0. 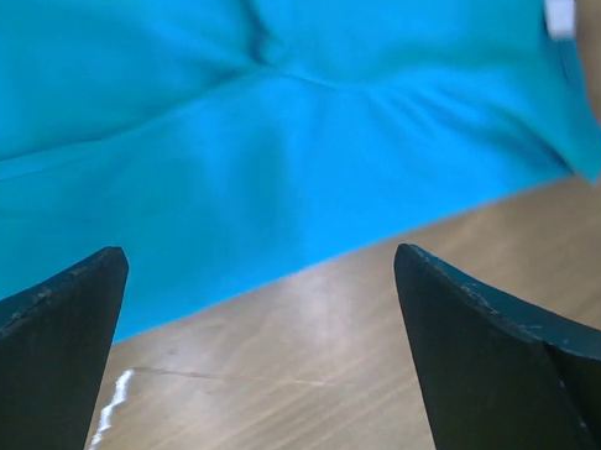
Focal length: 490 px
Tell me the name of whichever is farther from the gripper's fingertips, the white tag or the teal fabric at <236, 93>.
white tag

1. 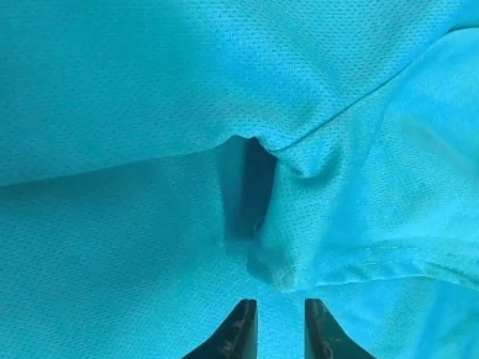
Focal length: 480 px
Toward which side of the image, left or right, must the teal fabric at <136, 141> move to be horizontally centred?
right

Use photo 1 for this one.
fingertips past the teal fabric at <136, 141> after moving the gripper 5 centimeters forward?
yes

